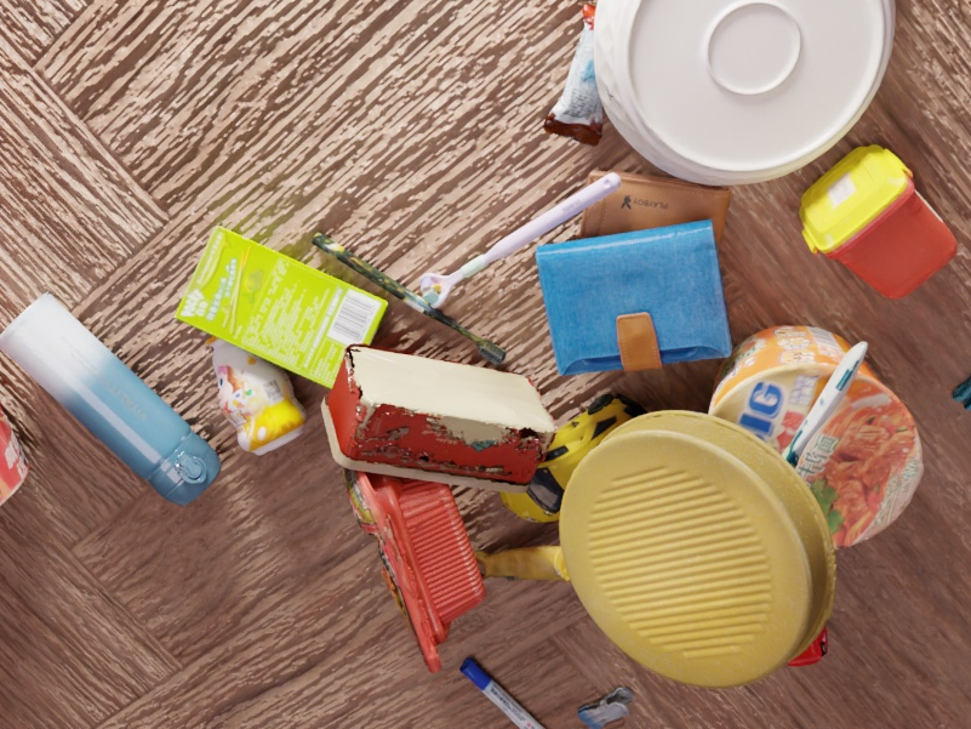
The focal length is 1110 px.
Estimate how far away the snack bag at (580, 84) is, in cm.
80.8
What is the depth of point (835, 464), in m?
0.772
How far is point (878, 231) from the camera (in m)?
0.736
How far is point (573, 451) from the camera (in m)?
0.898
